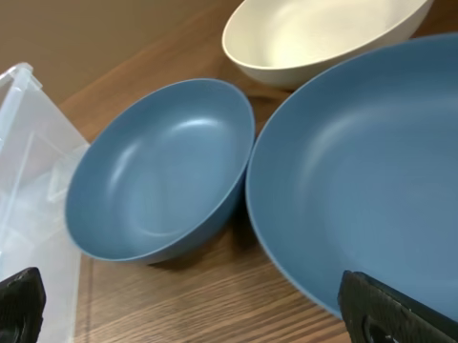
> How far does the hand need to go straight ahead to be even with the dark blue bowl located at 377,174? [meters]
Roughly 0.132 metres.
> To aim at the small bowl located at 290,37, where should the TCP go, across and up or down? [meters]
0.107 metres to the right and 0.063 metres up in the gripper frame.
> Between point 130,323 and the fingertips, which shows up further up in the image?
The fingertips are further up in the image.
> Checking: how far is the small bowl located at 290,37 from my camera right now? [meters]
I'd say 0.371 metres.
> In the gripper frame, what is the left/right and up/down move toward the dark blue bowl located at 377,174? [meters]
Aligning the claw with the dark blue bowl located at 377,174 in gripper coordinates takes 0.129 metres to the right and 0.025 metres down.
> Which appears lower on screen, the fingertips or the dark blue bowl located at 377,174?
In the frame, the fingertips appear lower than the dark blue bowl located at 377,174.
